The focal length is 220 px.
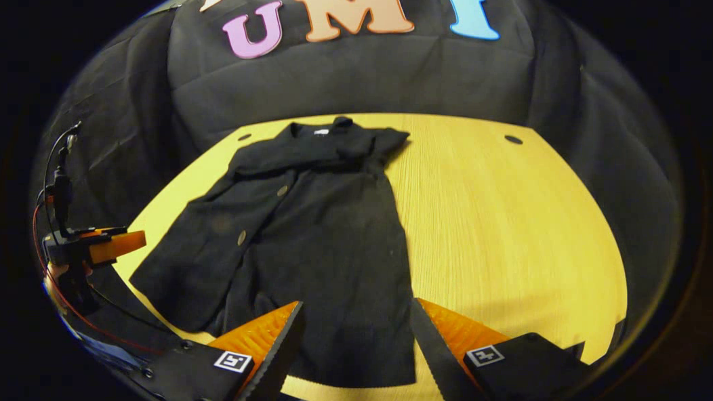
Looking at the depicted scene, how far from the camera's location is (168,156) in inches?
32.25

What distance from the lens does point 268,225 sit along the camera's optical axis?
0.918 ft

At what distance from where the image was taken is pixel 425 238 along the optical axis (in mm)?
257

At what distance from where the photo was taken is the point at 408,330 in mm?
166

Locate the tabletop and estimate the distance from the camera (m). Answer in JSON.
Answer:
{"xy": [517, 234], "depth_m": 0.245}

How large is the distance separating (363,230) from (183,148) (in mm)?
1175

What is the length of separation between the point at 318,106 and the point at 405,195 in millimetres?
648

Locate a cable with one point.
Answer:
(75, 312)

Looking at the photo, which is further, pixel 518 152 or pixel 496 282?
pixel 518 152

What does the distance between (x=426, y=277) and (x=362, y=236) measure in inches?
3.66

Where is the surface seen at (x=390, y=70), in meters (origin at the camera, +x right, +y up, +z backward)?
(0.117, 0.511, -0.641)

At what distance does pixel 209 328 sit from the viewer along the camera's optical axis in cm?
16.5

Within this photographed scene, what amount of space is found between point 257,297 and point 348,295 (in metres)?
0.098

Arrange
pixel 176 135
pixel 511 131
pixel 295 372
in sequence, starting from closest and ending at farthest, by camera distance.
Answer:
pixel 295 372 → pixel 511 131 → pixel 176 135

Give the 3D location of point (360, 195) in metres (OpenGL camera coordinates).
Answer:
(0.006, 0.009, -0.326)

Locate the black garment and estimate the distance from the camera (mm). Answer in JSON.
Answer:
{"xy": [314, 248], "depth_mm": 252}

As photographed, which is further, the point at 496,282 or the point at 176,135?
the point at 176,135

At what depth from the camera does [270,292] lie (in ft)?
0.677

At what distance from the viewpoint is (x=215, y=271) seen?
0.224 metres

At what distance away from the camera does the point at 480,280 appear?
0.199m
